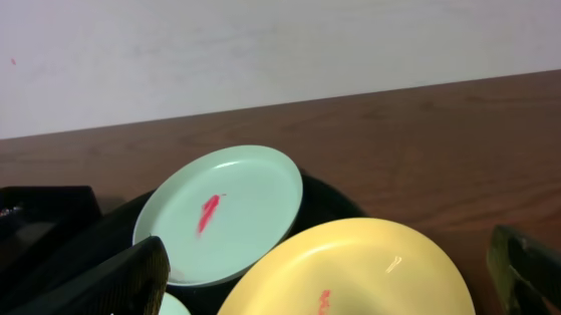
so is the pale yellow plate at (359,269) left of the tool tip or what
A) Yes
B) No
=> B)
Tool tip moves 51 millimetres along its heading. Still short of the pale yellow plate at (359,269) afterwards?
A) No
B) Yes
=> B)
